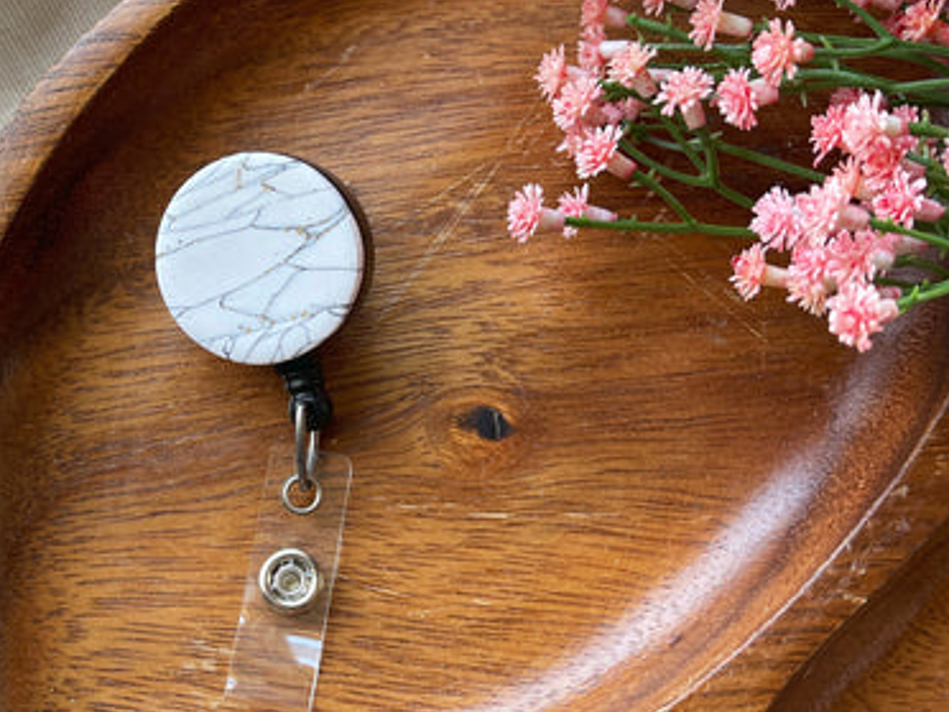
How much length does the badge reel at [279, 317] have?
Roughly 9 cm at its longest.
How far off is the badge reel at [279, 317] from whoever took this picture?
I'd say 39 cm.
